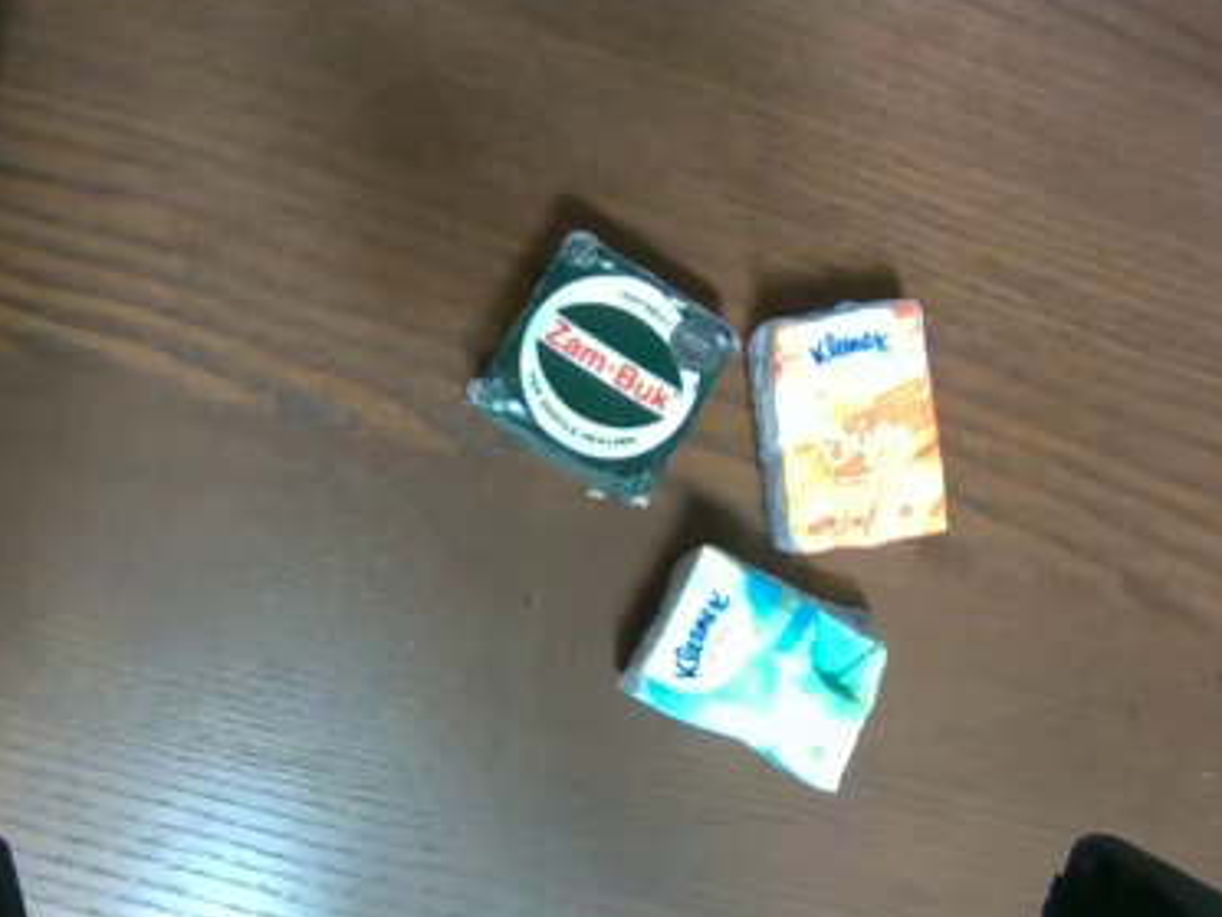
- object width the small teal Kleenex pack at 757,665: 1.9 inches
